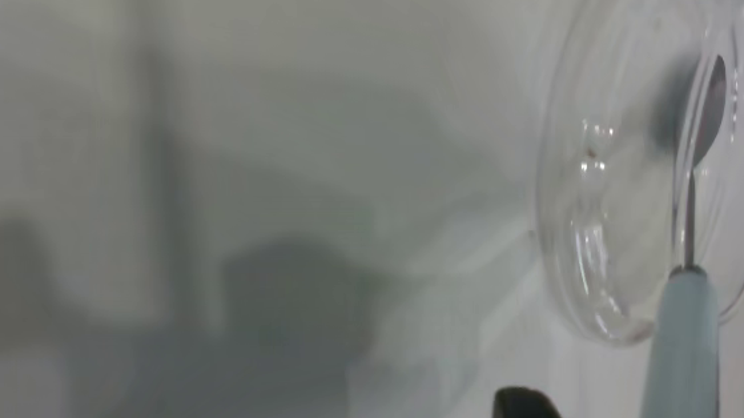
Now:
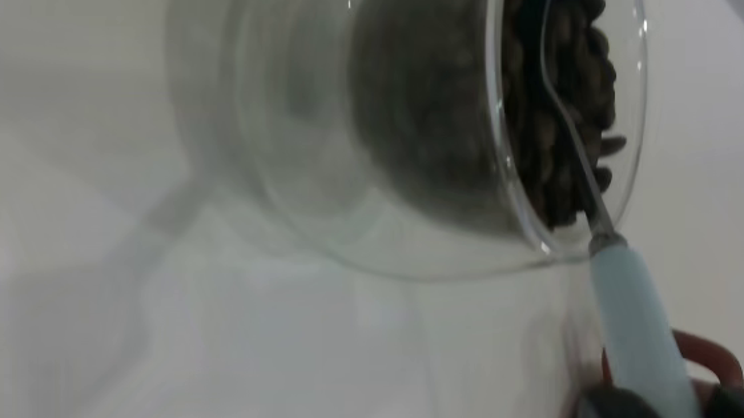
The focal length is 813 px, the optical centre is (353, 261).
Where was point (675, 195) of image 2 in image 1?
out of view
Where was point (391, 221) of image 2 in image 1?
out of view
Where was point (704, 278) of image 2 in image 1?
out of view
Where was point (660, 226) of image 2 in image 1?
out of view
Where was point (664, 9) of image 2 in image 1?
out of view
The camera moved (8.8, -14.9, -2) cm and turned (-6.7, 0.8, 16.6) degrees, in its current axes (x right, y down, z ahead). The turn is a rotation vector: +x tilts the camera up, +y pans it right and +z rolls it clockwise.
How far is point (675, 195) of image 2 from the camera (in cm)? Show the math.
In image 1: out of view, so can't triangulate
Estimated depth ~ 50.7 cm
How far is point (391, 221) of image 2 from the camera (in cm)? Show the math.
In image 1: out of view, so can't triangulate
Estimated depth ~ 26.4 cm
